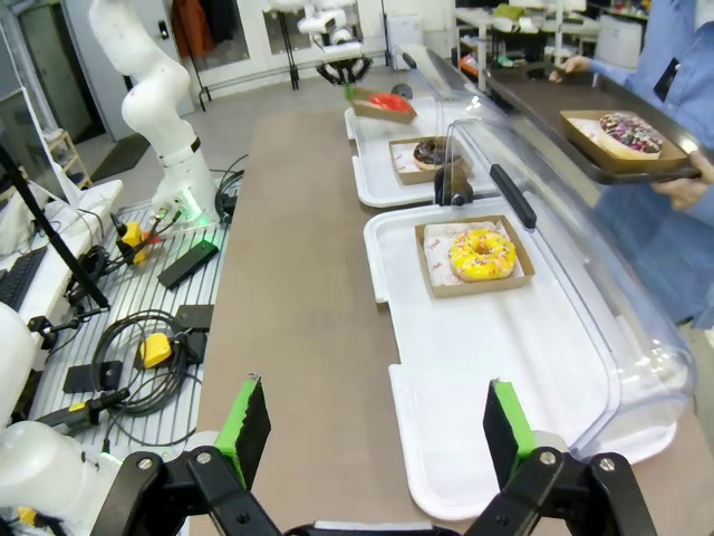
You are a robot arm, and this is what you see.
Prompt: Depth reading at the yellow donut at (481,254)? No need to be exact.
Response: approx. 54 centimetres

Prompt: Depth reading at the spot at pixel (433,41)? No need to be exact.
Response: approx. 348 centimetres

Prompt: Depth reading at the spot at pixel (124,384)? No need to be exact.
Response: approx. 66 centimetres

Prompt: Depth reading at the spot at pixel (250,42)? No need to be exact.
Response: approx. 342 centimetres

